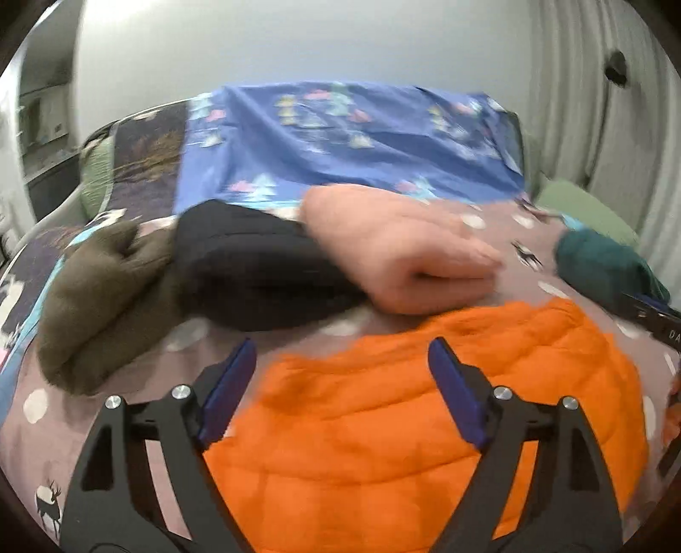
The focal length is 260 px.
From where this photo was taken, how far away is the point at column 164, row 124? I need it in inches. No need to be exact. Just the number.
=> 30
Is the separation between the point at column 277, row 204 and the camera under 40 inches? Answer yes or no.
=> Yes.
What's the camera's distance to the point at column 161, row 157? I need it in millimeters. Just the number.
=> 800
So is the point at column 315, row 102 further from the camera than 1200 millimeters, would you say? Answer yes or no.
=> No.
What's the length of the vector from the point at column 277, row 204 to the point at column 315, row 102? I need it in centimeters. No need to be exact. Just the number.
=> 45
